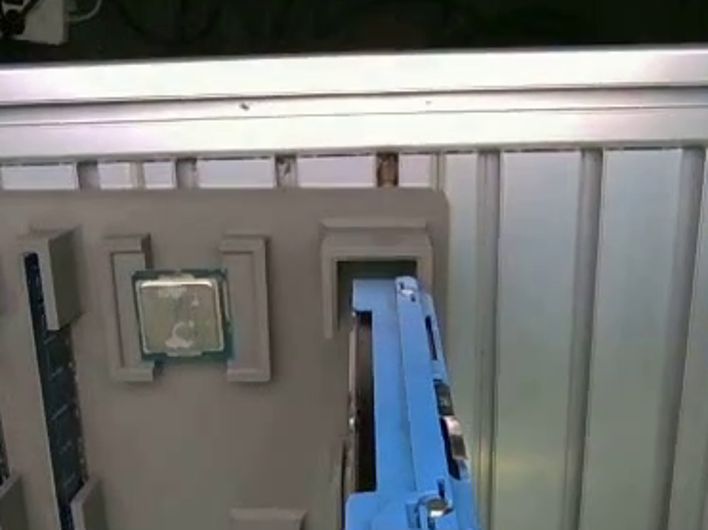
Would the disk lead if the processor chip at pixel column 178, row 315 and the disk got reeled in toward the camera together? yes
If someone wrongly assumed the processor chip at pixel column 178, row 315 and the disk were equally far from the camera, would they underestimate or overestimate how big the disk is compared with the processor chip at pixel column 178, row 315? overestimate
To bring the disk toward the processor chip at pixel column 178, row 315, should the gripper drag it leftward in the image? yes
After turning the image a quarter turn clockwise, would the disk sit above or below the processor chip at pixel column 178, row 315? below
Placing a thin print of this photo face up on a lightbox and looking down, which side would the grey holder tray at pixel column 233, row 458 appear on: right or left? left
